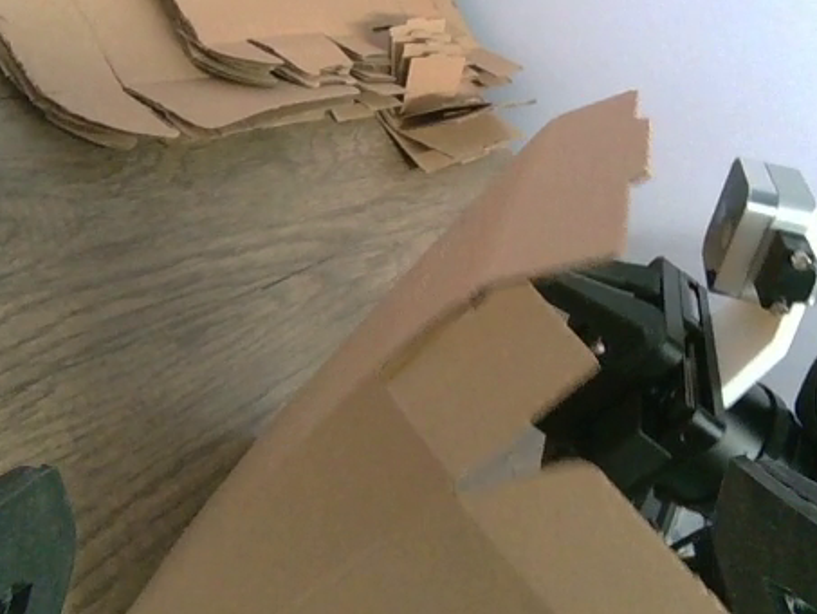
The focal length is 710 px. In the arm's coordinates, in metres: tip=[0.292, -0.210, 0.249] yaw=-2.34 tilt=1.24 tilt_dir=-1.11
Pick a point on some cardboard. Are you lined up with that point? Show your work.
Cardboard: pixel (343, 553)
Where the gripper would land if lowered straight down: left of the picture
Offset right in the picture ≈ 0.055 m
Offset up in the picture ≈ 0.018 m
Picture right, in the arm's axes = (cos(yaw), sin(yaw)) = (cos(-2.34), sin(-2.34)) = (-0.696, -0.718)
Picture up, in the arm's axes = (-sin(yaw), cos(yaw)) = (0.718, -0.696)
Move = offset right · picture right + offset up · picture up = 0.055 · (-0.696, -0.718) + 0.018 · (0.718, -0.696) = (-0.025, -0.052) m
Target = tip + move = (0.292, -0.210) + (-0.025, -0.052) = (0.267, -0.262) m
Distance to move = √((-0.025)² + (-0.052)²) = 0.058 m
Lined up (within 0.02 m)? 0.058 ≥ 0.02, so no
